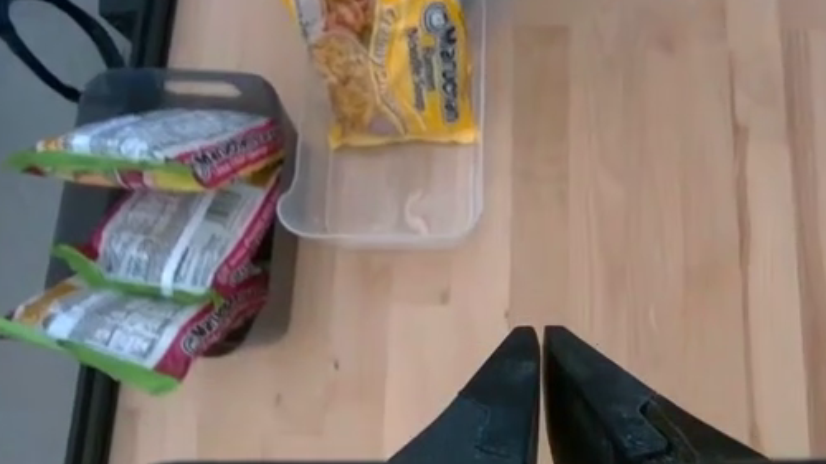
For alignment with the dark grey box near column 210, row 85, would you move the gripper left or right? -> Left.
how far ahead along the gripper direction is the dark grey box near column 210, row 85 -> 31.0 cm.
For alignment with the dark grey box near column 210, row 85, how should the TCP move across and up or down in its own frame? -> Left: 21.8 cm, then up: 4.6 cm.
